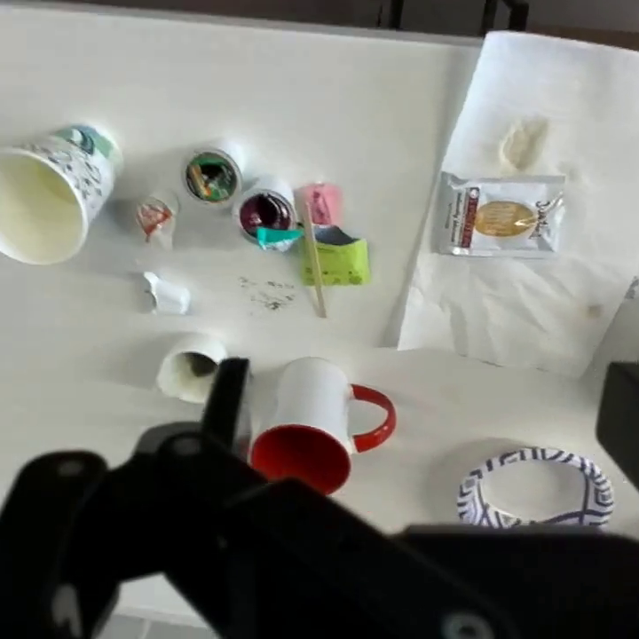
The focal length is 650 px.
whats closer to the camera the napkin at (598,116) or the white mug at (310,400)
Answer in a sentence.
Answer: Of the napkin at (598,116) and the white mug at (310,400), nearest the camera position is the napkin.
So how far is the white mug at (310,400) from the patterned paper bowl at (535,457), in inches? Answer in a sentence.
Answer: The 3D distance between the white mug at (310,400) and the patterned paper bowl at (535,457) comes to 9.7 inches.
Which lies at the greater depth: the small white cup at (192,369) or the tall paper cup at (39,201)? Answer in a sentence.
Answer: Checking the small white cup at (192,369) against the tall paper cup at (39,201), the farther from the camera turns out to be the small white cup.
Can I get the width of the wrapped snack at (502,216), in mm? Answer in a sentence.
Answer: A gripper closing on the wrapped snack at (502,216) needs an opening of about 64 millimetres.
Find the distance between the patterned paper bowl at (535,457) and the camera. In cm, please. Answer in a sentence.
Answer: The range from the camera to the patterned paper bowl at (535,457) is 64.9 centimetres.
